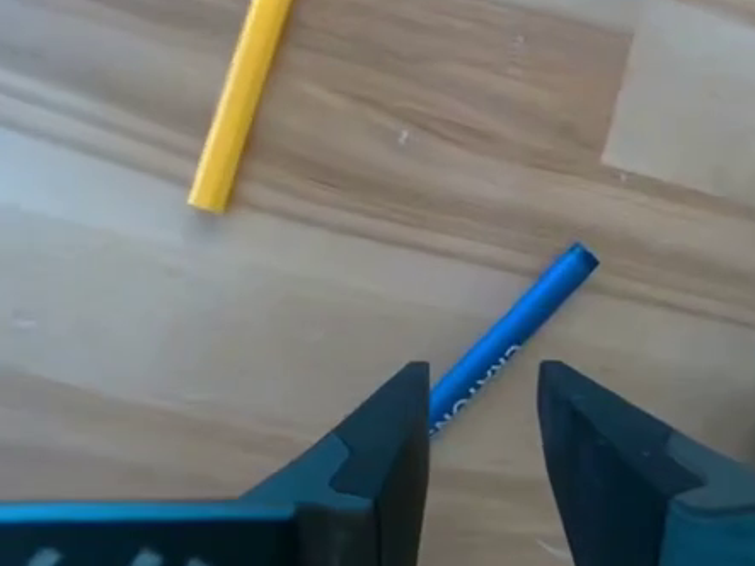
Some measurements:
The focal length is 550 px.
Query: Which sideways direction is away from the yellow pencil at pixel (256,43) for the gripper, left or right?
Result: right
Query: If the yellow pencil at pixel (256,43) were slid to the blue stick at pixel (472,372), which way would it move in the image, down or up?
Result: down
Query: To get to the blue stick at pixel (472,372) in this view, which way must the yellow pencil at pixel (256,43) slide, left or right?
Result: right
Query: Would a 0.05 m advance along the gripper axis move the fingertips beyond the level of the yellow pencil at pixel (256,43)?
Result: yes
